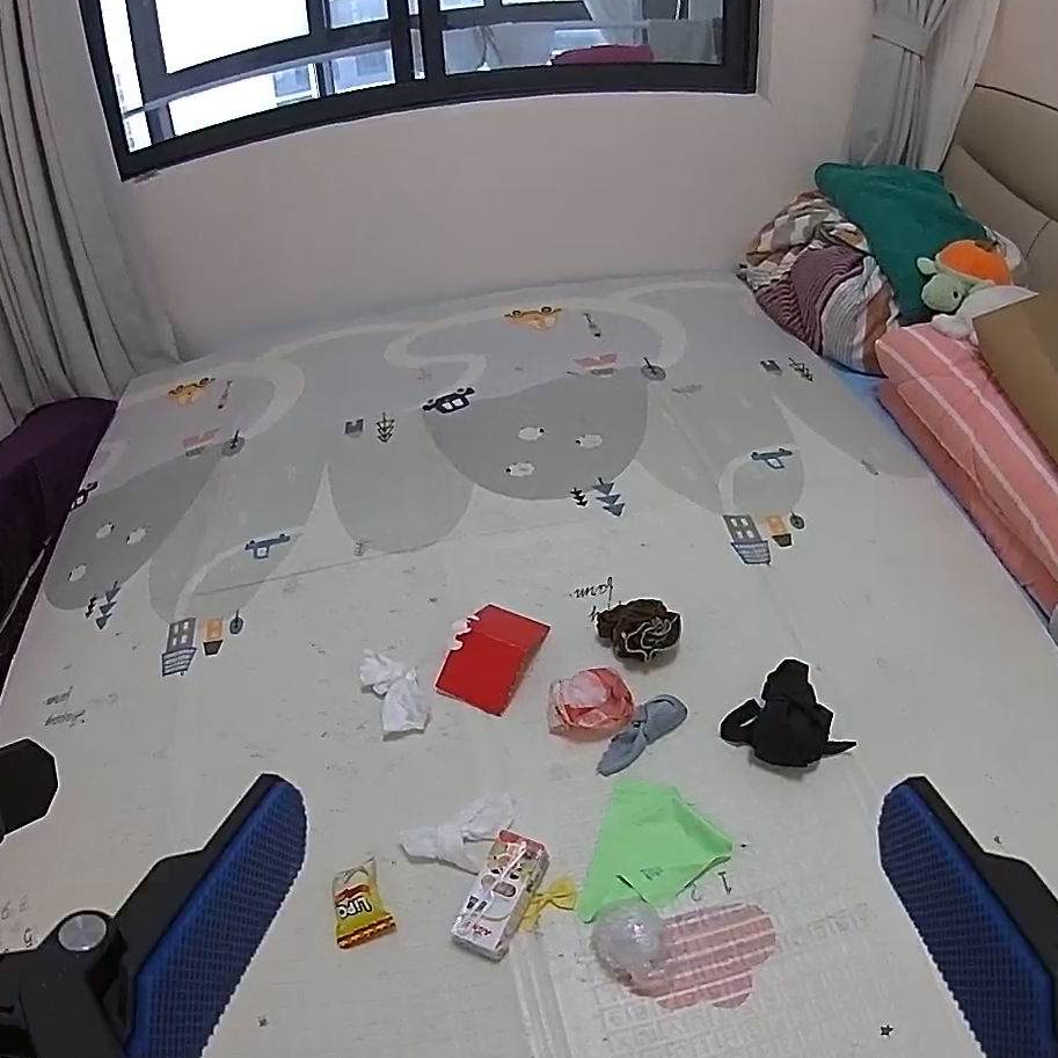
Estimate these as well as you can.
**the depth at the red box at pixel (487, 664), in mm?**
830

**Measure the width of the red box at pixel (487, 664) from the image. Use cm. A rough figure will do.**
9

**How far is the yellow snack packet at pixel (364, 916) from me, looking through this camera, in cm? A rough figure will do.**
64

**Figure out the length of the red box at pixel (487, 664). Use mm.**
124

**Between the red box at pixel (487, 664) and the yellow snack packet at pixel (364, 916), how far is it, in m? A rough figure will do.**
0.32

